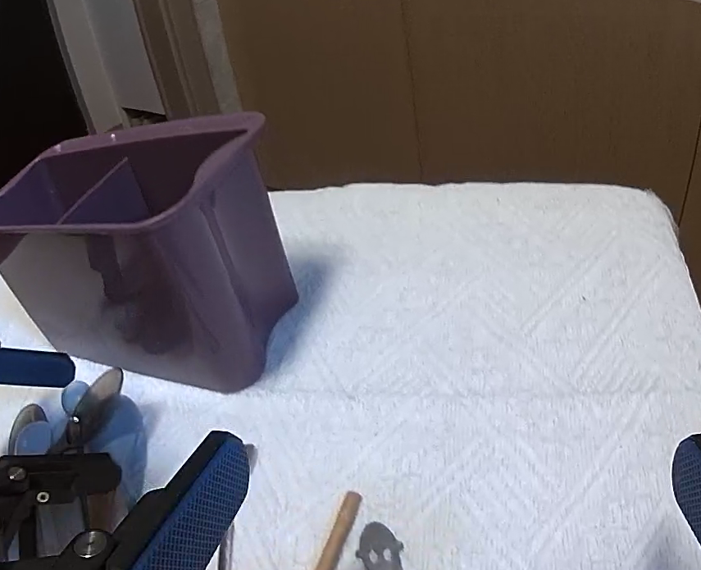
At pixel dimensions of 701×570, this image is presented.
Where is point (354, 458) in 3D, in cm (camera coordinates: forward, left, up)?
(20.8, 0.0, -7.4)

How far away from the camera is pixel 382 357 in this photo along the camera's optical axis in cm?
24.6

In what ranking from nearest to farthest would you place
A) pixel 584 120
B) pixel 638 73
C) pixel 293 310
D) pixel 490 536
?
pixel 490 536
pixel 293 310
pixel 638 73
pixel 584 120

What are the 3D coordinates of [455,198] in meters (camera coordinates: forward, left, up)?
(0.328, -0.069, 0.058)

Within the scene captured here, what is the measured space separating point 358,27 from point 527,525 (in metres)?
0.783

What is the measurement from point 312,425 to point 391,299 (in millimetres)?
84

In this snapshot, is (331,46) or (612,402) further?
(331,46)

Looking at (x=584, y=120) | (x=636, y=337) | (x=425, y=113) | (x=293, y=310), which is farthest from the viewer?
(x=425, y=113)

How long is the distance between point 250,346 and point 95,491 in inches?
4.07

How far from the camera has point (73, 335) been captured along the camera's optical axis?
0.898ft

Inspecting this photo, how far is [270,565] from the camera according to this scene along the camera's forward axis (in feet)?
0.590

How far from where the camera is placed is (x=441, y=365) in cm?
23.4

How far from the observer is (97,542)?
72 mm

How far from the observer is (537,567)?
15.5cm

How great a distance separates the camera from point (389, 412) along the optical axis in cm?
22.1

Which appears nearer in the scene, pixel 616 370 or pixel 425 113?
pixel 616 370

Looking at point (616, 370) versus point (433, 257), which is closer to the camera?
point (616, 370)

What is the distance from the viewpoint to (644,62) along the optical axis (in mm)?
481

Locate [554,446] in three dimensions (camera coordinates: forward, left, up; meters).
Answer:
(0.189, -0.082, -0.068)

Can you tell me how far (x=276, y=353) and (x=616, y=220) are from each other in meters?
0.217

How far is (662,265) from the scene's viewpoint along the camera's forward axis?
24.7 centimetres

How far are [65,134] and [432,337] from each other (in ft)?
8.094

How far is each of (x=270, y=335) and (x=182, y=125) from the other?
0.403 feet
